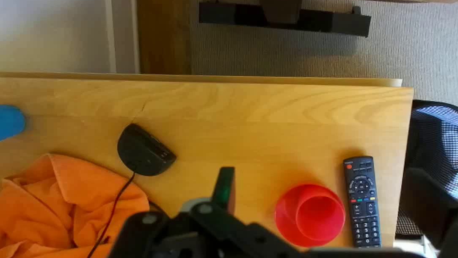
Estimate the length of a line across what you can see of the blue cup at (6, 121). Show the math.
True size ~ 6.5 cm
Edge pixels: (6, 104), (6, 139)
Size in pixels = 139 - 104 = 35 px
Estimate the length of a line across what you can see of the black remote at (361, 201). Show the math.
True size ~ 4.8 cm
Edge pixels: (349, 203), (377, 200)
Size in pixels = sqrt((377 - 349)**2 + (203 - 200)**2) = 28 px
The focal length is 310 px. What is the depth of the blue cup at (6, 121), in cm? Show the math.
Distance = focal length * true size / size in pixels = 310 * 6.5 / 35 = 57.6 cm
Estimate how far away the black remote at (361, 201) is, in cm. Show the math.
Distance = focal length * true size / size in pixels = 310 * 4.8 / 28 = 53.1 cm
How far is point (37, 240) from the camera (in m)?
0.561
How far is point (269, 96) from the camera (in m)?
0.539
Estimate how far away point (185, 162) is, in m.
0.584
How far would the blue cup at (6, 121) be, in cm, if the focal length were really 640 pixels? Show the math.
Distance = focal length * true size / size in pixels = 640 * 6.5 / 35 = 118.9 cm
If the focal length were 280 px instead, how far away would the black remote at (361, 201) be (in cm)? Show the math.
Distance = focal length * true size / size in pixels = 280 * 4.8 / 28 = 48.0 cm
